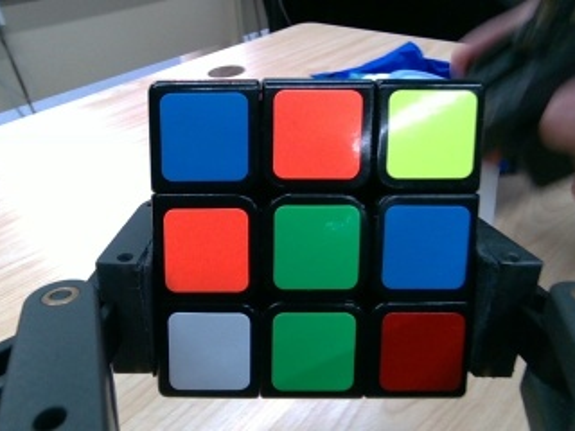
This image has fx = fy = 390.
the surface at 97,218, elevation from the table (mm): 0
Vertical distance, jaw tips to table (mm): 90
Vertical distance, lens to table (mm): 162
